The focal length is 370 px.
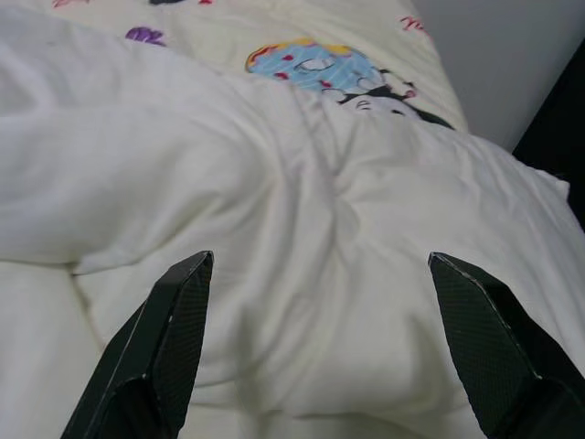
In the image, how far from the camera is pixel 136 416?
68mm

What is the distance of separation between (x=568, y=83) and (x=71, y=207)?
1.017 metres

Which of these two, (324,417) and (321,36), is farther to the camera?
(321,36)

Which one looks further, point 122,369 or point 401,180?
point 401,180

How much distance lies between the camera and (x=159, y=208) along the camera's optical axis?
0.176 meters

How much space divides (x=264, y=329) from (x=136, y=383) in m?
0.108

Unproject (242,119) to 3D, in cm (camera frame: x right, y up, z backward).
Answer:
(-2.7, 5.6, -21.9)

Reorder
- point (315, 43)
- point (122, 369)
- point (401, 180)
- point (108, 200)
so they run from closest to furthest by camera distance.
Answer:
1. point (122, 369)
2. point (108, 200)
3. point (401, 180)
4. point (315, 43)

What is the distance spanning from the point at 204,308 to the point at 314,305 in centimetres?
8.6

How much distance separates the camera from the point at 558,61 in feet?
2.854

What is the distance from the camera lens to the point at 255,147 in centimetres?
20.4

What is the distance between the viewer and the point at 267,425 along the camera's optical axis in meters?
0.176

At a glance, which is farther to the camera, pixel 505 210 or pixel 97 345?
pixel 505 210

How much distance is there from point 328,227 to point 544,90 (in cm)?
99.5

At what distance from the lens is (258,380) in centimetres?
18.1

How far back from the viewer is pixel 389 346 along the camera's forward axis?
18.5cm

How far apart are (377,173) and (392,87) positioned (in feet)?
0.687

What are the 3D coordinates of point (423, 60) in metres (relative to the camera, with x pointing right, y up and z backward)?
(0.178, 0.202, -0.489)

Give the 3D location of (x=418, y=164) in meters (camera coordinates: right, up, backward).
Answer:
(0.096, 0.037, -0.274)

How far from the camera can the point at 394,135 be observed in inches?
10.85

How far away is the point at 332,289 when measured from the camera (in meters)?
0.185

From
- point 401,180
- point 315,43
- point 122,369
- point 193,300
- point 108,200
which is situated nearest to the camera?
point 122,369
